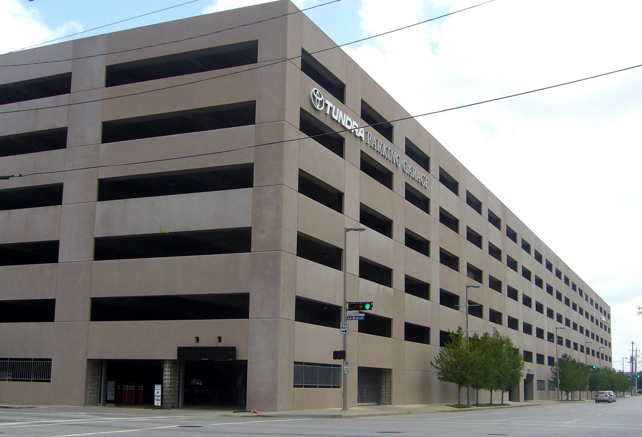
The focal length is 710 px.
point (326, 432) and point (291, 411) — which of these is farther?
point (291, 411)

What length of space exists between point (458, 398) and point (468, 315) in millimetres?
9586

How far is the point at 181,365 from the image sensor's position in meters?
37.3

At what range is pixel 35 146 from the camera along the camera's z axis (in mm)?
47531

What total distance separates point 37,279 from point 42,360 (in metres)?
4.61

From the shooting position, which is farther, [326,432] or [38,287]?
[38,287]

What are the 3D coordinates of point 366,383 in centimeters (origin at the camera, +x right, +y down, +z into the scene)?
(299, 1080, 4659)

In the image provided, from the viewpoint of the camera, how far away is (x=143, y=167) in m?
39.4

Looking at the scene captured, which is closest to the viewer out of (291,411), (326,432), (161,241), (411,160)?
(326,432)

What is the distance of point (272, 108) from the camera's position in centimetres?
3741

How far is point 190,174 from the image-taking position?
132 ft

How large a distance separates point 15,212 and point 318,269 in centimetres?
1851

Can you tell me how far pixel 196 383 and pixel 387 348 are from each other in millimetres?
12645

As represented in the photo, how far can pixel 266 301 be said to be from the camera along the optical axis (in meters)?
35.4

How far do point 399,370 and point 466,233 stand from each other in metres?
22.0

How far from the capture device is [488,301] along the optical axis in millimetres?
70312

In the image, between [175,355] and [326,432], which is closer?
[326,432]

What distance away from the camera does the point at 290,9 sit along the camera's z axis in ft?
126

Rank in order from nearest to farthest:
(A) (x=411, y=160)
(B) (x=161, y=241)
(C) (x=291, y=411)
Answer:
(C) (x=291, y=411) < (B) (x=161, y=241) < (A) (x=411, y=160)

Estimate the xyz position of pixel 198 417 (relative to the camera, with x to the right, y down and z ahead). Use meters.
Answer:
(-5.13, 8.35, 29.72)

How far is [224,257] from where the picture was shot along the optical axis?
36.7 meters

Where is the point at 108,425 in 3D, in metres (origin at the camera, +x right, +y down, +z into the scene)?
(-7.01, 6.84, 23.42)

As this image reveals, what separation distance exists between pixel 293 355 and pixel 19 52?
26503 mm
